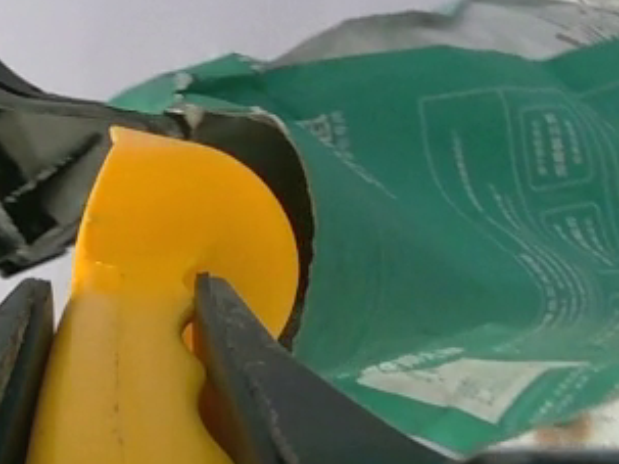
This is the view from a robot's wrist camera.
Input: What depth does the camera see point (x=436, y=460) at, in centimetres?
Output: 7.6 cm.
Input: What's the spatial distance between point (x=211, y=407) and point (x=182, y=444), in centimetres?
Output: Just about 0.9 cm.
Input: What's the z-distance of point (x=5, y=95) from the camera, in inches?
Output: Its depth is about 13.7 in.
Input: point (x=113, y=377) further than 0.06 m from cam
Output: yep
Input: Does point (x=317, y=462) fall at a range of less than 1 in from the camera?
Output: nope
